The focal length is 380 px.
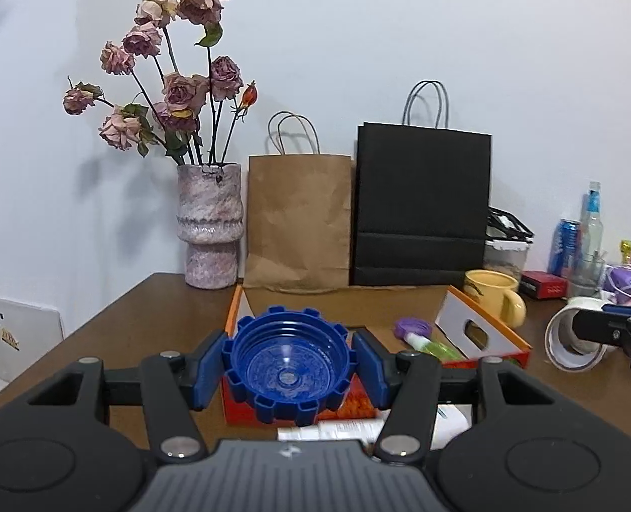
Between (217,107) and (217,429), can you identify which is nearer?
(217,429)

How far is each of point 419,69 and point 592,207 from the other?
513 millimetres

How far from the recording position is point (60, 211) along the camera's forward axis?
78.8 cm

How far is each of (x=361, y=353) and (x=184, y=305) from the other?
541mm

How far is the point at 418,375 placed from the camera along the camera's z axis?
0.303ft

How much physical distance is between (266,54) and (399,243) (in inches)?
18.49

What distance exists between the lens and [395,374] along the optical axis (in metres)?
0.10

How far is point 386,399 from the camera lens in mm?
100

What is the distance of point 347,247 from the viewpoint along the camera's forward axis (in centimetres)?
69.8

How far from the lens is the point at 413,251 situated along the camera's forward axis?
66.5cm

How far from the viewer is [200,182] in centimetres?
63.5

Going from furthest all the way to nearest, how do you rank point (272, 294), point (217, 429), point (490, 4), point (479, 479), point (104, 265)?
point (104, 265) > point (490, 4) > point (272, 294) > point (217, 429) > point (479, 479)

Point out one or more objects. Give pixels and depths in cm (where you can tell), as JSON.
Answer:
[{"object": "tape roll", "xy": [565, 358]}, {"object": "large blue notched cap", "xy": [291, 365], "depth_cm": 14.1}, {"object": "black bag", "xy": [422, 202], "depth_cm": 64.7}, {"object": "brown paper bag", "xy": [299, 222], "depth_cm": 70.4}, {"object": "orange cardboard box", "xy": [485, 337], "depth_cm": 45.0}, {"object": "green-white tube", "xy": [432, 346]}]

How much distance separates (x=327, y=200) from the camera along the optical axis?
69.4cm

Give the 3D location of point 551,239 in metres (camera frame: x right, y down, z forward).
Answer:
(0.566, -0.035, 0.768)

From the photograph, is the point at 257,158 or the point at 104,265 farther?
the point at 104,265

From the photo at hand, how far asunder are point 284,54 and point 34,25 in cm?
73.3

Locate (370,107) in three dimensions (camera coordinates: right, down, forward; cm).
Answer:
(11.4, -30.2, 71.5)
